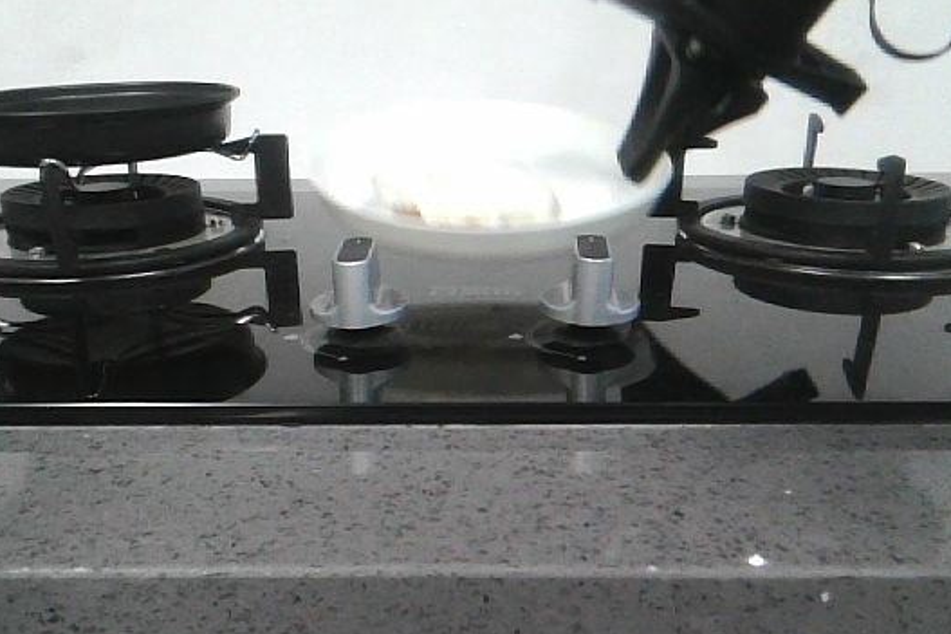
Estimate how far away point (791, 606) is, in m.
0.234
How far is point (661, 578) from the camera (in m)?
0.231
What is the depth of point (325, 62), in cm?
75.3
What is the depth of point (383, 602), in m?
0.236
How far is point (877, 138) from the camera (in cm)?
76.7
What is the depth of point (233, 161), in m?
0.787
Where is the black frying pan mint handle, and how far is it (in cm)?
(109, 121), 43.4 cm
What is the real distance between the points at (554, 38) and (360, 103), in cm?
17.3
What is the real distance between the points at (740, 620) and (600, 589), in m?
0.039
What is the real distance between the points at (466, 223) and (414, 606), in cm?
19.8
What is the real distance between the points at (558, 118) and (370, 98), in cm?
29.7
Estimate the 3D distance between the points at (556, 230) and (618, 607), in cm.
20.2
